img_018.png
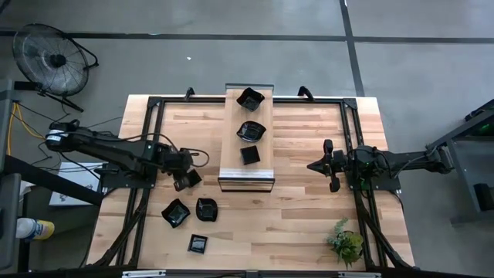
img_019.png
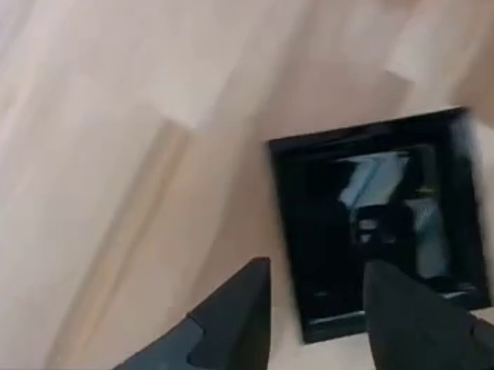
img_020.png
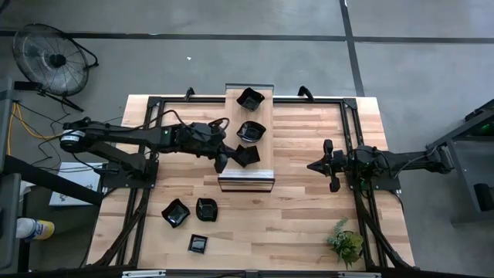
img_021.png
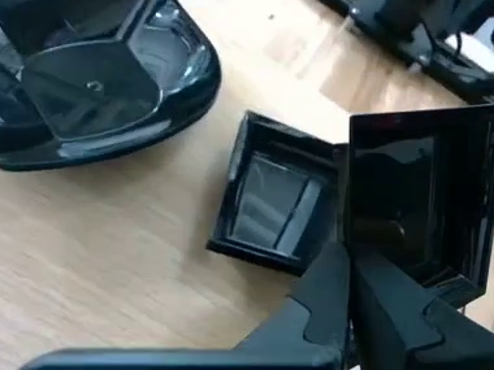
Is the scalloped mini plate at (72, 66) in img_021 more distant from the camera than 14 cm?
yes

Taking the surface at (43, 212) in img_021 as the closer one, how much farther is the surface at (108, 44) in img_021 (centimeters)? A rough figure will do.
4 cm more distance.

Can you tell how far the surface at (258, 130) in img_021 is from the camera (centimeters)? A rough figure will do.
Approximately 18 cm.

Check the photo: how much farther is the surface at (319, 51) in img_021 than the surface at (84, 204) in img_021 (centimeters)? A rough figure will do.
It's 35 cm farther away.

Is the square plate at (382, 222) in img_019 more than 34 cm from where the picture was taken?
no

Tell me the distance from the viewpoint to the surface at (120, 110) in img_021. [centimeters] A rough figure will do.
Looks like 18 cm.

